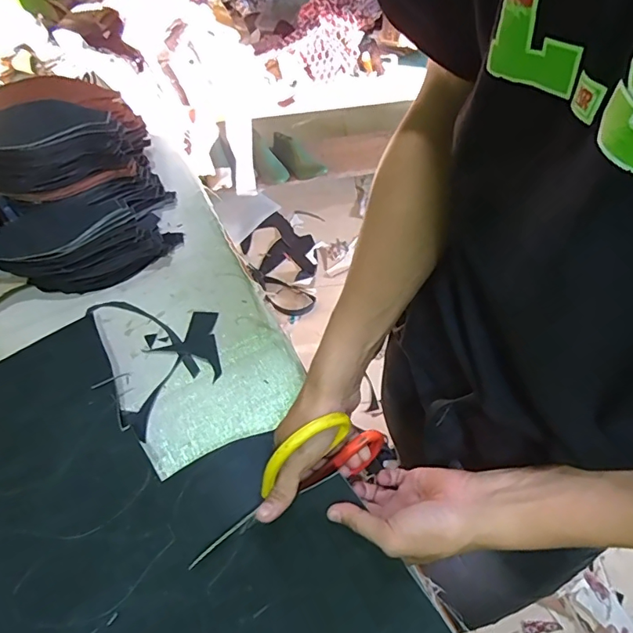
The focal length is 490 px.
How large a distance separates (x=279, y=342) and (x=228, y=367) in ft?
0.234

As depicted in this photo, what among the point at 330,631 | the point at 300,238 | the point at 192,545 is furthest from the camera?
the point at 300,238

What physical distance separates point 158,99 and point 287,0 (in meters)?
0.471

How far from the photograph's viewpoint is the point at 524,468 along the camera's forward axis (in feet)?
1.249

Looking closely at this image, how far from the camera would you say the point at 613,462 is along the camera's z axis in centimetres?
33.6

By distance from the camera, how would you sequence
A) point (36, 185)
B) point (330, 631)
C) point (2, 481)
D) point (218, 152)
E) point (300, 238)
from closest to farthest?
1. point (330, 631)
2. point (2, 481)
3. point (36, 185)
4. point (218, 152)
5. point (300, 238)

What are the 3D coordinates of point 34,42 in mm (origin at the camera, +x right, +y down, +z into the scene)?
(-628, -611, 1098)

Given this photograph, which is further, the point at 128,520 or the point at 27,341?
the point at 27,341

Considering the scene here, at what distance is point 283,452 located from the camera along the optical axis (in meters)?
0.405

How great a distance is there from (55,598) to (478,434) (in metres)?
0.442

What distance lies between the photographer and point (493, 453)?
450 millimetres

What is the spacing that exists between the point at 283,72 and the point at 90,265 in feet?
2.181

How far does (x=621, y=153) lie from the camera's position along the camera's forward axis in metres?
0.197

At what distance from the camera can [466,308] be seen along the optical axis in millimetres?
373

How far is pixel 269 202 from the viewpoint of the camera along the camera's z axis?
167.1cm

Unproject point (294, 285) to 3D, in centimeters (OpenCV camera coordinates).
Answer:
(-6.6, -9.5, 151.3)

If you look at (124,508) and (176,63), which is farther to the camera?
(176,63)

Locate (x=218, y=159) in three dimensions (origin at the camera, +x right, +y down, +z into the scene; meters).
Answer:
(-0.269, -0.434, 1.360)

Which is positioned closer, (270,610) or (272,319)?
(270,610)

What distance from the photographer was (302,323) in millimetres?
1432

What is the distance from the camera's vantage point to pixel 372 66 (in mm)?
1085

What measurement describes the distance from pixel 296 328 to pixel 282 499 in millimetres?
1015

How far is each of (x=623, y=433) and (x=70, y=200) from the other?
2.177ft
